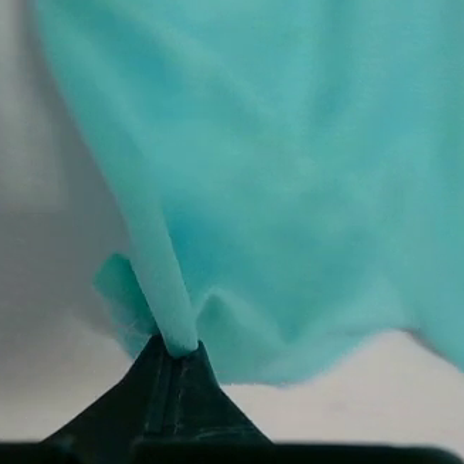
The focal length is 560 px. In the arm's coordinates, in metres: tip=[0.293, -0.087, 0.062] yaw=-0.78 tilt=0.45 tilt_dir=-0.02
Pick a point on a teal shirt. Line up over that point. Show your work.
Teal shirt: at (365, 155)
Spot straight below the gripper: (138, 269)
Offset right in the picture ≈ 0.079 m
Offset up in the picture ≈ 0.031 m
Picture right, in the arm's axes = (cos(yaw), sin(yaw)) = (cos(-0.78), sin(-0.78)) = (0.711, -0.703)
Picture up, in the arm's axes = (-sin(yaw), cos(yaw)) = (0.703, 0.711)
Move = offset right * picture right + offset up * picture up = 0.079 * (0.711, -0.703) + 0.031 * (0.703, 0.711) = (0.078, -0.033) m
Goal = tip + move = (0.293, -0.087) + (0.078, -0.033) = (0.371, -0.120) m
Length of the move = sqrt(0.078^2 + (-0.033)^2) = 0.085 m
Lined up before the move (within 0.02 m)? 0.085 >= 0.02, so no
